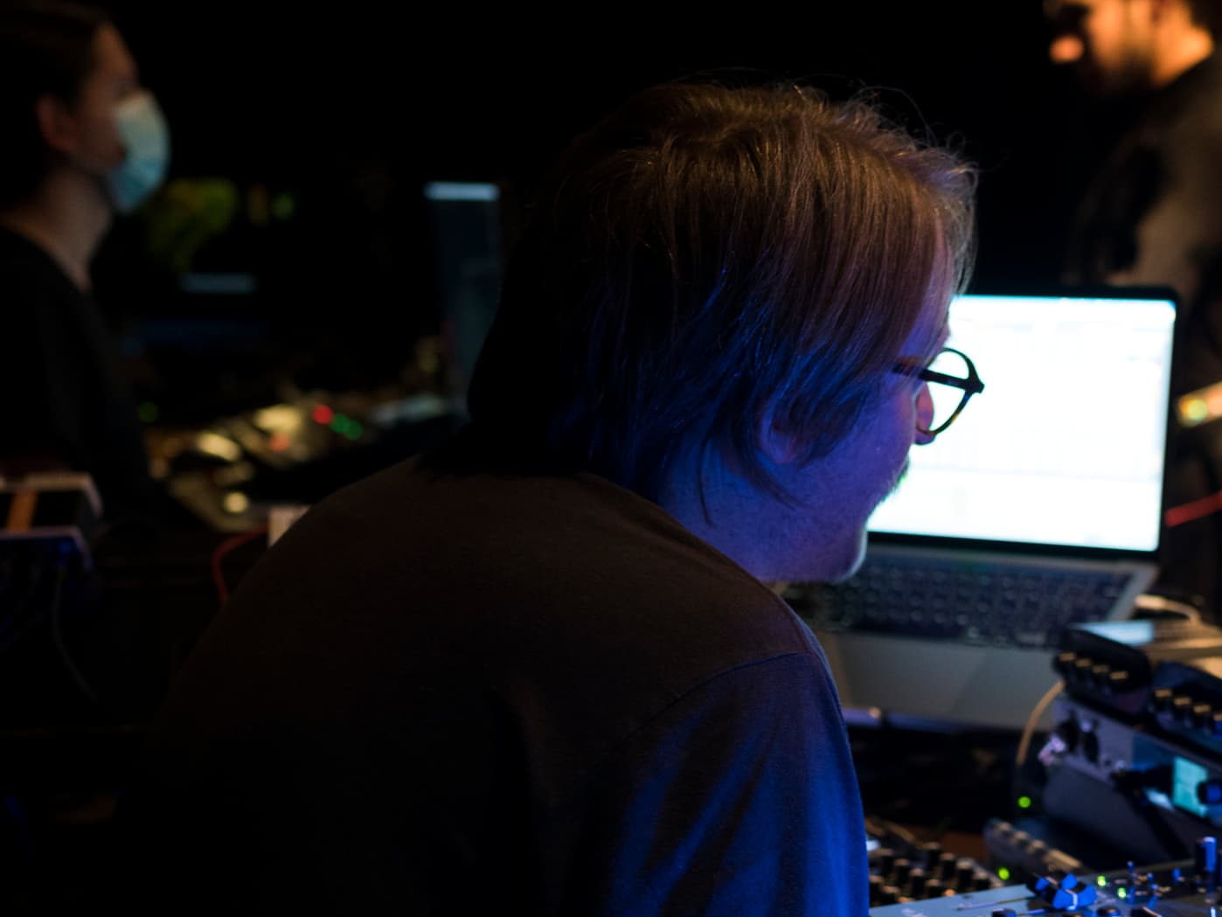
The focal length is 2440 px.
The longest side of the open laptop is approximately 0.3 m.
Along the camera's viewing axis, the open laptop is 1.7 m out.
